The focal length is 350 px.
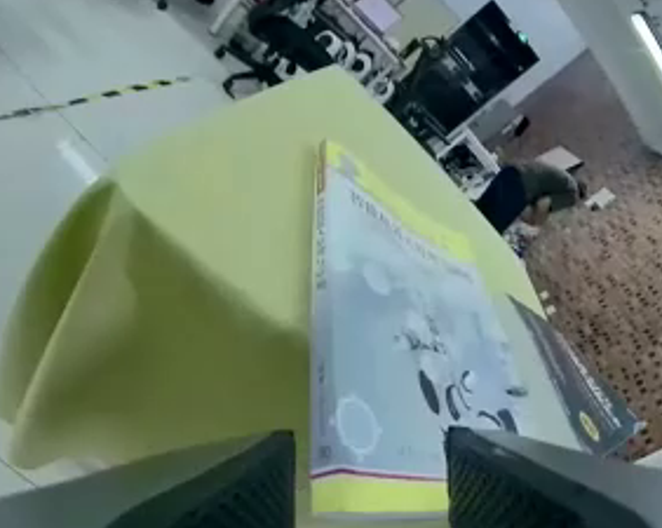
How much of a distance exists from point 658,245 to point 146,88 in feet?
13.671

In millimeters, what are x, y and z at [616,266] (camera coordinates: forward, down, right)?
(2880, 22, 2810)

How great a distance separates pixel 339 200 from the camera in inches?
9.36

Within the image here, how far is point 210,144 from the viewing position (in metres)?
0.203

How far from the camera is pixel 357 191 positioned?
26.8 centimetres

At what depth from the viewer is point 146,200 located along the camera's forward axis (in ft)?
0.490

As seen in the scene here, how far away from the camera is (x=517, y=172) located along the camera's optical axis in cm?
205.1

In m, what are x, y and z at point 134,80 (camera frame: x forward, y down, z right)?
(1.435, -0.827, -0.906)

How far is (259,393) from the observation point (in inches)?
6.95

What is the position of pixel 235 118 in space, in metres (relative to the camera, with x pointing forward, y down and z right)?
(0.240, -0.103, -0.068)

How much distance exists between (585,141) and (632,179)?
5.322 feet

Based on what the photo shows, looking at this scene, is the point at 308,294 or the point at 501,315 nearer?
the point at 308,294

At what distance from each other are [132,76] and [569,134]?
6.427m

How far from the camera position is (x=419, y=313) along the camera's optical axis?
221mm

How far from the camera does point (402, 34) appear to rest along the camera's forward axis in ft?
17.035

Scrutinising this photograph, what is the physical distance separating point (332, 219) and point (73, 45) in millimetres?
1803

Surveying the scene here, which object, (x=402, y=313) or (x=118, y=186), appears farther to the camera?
(x=402, y=313)

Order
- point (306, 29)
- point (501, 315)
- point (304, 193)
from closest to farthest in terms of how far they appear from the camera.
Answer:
point (304, 193) < point (501, 315) < point (306, 29)

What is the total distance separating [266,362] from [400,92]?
2.499 meters

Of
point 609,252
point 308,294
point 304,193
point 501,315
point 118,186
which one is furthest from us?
point 609,252

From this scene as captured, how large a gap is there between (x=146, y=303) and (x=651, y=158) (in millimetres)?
5251

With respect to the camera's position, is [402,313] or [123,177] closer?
[123,177]

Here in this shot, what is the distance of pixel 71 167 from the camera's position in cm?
97.5
